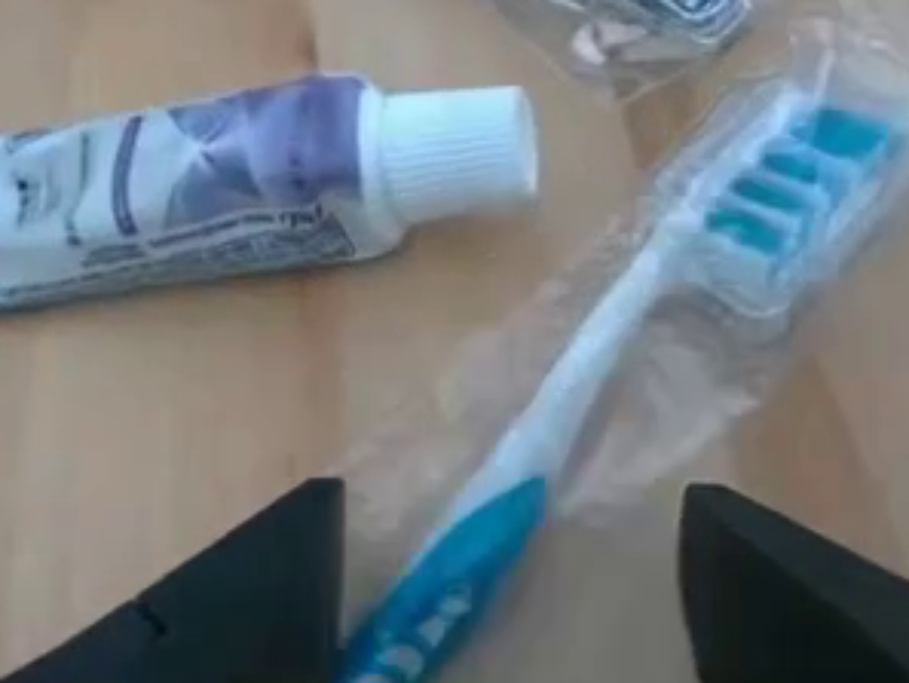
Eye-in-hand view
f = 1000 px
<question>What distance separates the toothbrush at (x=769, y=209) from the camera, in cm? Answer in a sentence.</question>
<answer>In camera coordinates, the toothbrush at (x=769, y=209) has a depth of 11.9 cm.</answer>
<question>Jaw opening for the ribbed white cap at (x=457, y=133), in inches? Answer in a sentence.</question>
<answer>The breadth of the ribbed white cap at (x=457, y=133) is about 0.8 in.</answer>
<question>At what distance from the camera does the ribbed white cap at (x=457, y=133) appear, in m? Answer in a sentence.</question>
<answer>The z-distance from the camera to the ribbed white cap at (x=457, y=133) is 0.127 m.</answer>
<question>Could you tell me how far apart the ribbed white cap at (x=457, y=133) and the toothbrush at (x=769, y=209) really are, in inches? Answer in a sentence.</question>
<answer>The distance separating the ribbed white cap at (x=457, y=133) and the toothbrush at (x=769, y=209) is roughly 1.6 in.</answer>
